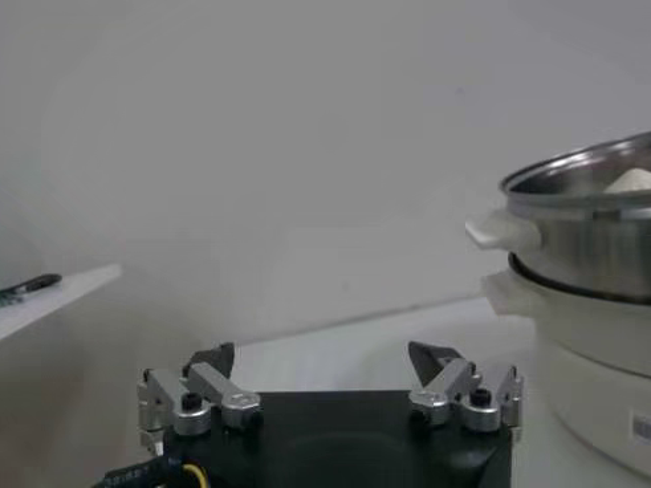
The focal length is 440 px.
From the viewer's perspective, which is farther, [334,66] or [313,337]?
[313,337]

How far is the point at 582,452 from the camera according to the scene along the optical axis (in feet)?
1.209

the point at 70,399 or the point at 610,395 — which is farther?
the point at 70,399

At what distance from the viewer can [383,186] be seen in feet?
2.317

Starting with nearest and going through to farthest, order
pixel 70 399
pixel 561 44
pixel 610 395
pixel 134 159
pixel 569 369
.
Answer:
pixel 610 395 → pixel 569 369 → pixel 561 44 → pixel 134 159 → pixel 70 399

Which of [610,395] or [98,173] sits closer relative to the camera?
[610,395]

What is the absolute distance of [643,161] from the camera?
464 mm

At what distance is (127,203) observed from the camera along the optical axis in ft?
2.433

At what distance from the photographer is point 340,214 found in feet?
2.364

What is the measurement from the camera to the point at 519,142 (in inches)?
26.68

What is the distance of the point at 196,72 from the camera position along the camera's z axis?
2.251ft

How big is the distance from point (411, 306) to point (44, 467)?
84.8 centimetres

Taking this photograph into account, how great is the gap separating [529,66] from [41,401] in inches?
42.34

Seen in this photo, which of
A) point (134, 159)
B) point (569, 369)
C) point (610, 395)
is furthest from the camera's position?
point (134, 159)

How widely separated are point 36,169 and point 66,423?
518 mm

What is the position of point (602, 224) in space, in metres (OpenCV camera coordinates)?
(0.176, -0.012, 0.286)

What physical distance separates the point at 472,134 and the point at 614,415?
1.509 feet

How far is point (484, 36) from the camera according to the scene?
2.127 ft

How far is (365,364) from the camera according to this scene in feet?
1.979

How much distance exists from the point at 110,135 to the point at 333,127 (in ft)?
1.239

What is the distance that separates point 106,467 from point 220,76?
81.3cm

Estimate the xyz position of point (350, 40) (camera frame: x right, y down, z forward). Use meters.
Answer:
(0.037, -0.307, 0.661)

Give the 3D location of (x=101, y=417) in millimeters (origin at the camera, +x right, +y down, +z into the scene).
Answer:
(-455, 350, 848)
